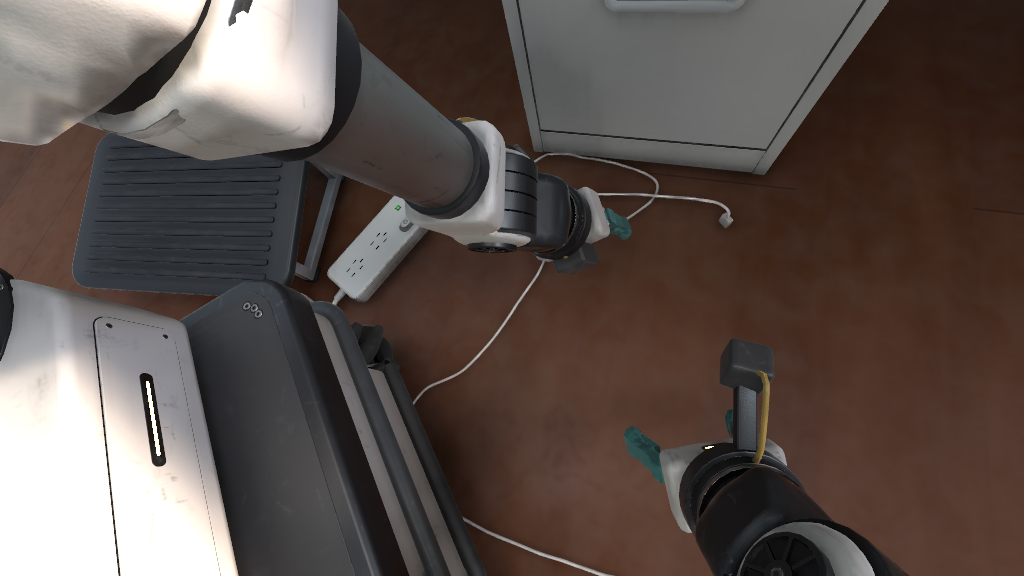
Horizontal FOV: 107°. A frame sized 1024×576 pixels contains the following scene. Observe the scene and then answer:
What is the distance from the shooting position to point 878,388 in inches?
16.88

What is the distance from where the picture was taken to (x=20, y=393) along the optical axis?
8.27 inches

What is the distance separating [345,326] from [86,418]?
7.80 inches

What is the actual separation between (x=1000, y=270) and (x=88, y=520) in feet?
2.686

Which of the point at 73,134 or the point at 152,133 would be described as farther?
the point at 73,134

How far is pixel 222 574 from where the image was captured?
0.224 meters

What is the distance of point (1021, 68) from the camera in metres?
0.510

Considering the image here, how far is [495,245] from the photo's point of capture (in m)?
0.264

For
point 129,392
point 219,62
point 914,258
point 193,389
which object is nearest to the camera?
point 219,62

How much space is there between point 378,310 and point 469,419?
216 millimetres

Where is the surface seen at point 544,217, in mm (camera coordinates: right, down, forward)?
(26, -55, 302)

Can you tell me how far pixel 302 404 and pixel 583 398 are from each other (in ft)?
1.050

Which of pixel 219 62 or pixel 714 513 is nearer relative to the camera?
pixel 219 62

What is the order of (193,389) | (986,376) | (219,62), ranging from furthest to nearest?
(986,376), (193,389), (219,62)

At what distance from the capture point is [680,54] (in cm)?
39.8

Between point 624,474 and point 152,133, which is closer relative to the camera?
point 152,133

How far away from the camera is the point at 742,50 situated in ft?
1.239

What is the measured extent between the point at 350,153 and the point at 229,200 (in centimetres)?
58.3

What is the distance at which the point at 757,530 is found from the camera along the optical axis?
0.179 m

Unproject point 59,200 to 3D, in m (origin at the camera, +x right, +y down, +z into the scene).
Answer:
(-0.954, -0.185, 0.810)

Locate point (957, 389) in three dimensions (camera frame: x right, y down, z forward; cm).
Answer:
(48.1, 11.0, 41.5)

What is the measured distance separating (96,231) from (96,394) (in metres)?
0.617

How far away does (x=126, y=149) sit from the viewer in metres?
0.637
